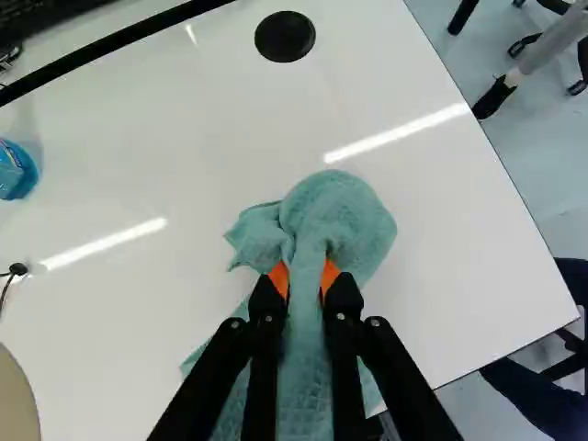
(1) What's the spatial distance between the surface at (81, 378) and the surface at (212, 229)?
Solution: 24.0 cm
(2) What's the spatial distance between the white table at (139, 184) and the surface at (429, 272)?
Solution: 39.2 cm
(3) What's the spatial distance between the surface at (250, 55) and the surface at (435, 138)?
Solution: 28.8 cm
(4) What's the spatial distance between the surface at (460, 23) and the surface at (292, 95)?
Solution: 156.3 cm
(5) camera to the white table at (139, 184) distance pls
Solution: 29.3 cm
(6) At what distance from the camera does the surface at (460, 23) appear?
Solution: 116.8 cm
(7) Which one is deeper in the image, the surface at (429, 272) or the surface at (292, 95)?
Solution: The surface at (292, 95)
